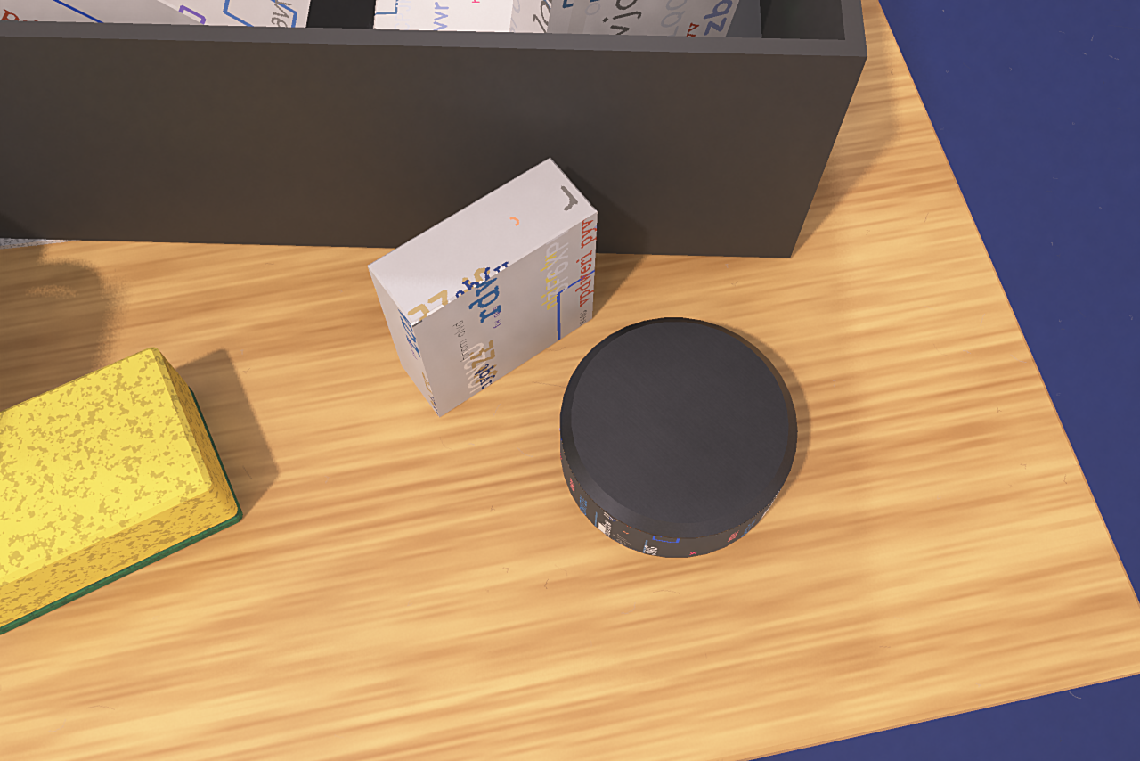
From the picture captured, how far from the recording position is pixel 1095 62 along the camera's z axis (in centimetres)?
140.9

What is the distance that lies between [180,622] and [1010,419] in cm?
32.2

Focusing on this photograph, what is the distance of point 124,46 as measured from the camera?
322 mm

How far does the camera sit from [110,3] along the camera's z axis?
36.9 cm

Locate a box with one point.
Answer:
(490,285)

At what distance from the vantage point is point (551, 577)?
373mm

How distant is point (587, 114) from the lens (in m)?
0.35

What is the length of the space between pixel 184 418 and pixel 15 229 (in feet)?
0.45

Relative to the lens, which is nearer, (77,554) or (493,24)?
(77,554)

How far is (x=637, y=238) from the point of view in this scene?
1.363ft

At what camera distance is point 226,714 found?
353 millimetres

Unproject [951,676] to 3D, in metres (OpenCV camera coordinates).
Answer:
(0.134, 0.104, 0.359)

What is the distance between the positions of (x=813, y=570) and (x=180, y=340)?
26.4 cm

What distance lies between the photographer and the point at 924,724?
1.05 metres

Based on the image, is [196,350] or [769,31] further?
[769,31]

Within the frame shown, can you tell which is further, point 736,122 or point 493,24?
point 493,24

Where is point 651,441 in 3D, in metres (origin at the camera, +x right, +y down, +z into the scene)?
(0.029, 0.021, 0.357)

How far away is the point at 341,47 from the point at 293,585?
18.9 centimetres
